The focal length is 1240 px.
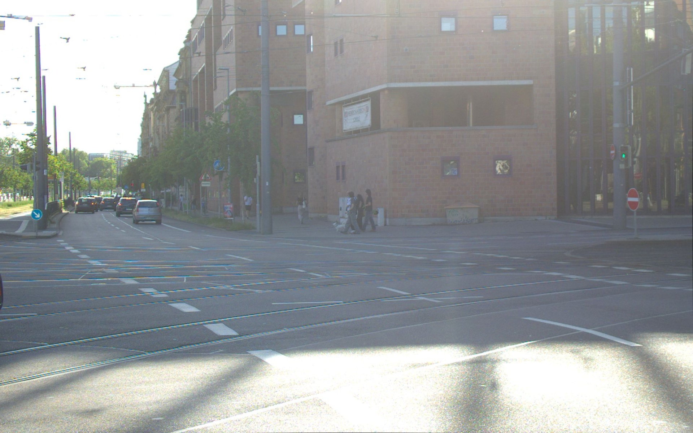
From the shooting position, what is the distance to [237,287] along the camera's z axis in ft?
69.4

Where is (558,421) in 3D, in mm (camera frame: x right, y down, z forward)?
(1437, 1399, 8300)

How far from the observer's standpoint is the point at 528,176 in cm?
5694

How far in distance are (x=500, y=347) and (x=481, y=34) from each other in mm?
46102

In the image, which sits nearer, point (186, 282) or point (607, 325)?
point (607, 325)

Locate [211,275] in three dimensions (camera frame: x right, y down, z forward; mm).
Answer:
(-2567, 1214, 23890)

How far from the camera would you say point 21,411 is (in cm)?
928

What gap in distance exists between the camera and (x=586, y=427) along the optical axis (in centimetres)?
817

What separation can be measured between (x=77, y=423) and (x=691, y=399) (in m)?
4.48

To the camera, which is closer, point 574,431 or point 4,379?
point 574,431

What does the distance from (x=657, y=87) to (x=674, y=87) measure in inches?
215

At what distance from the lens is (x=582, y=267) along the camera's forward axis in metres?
23.8

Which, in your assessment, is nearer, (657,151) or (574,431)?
(574,431)

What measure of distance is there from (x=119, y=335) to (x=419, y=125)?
142ft

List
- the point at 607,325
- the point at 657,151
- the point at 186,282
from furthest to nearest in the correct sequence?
the point at 657,151
the point at 186,282
the point at 607,325

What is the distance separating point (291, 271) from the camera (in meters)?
24.8

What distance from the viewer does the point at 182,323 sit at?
15428 millimetres

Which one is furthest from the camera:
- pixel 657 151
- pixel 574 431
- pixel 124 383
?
pixel 657 151

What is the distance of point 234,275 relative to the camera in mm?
23744

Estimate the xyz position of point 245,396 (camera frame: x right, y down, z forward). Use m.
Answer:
(-0.76, 1.41, 9.56)

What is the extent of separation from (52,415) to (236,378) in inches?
85.3

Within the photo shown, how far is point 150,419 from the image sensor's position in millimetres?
8669

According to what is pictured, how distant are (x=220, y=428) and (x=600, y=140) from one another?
4989cm
